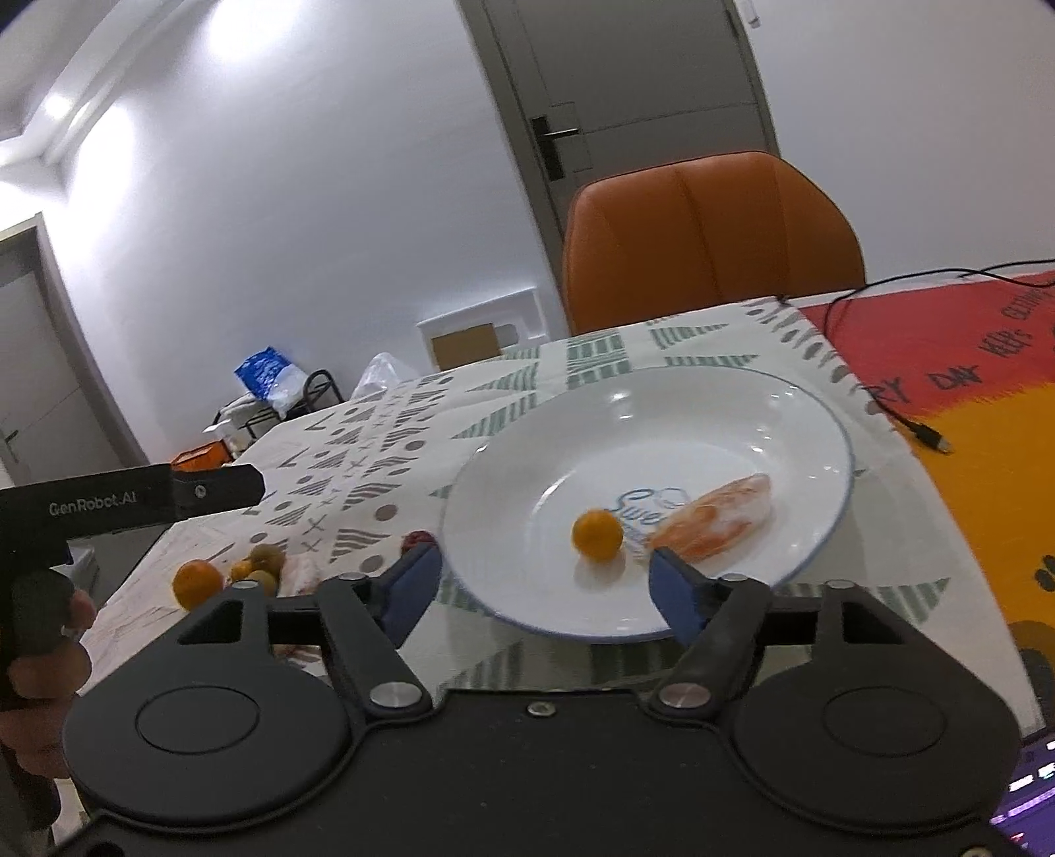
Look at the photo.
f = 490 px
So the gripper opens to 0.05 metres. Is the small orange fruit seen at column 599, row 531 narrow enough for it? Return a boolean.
true
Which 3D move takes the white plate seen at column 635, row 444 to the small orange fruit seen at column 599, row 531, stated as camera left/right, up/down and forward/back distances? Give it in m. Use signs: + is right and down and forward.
(-0.032, +0.039, -0.077)
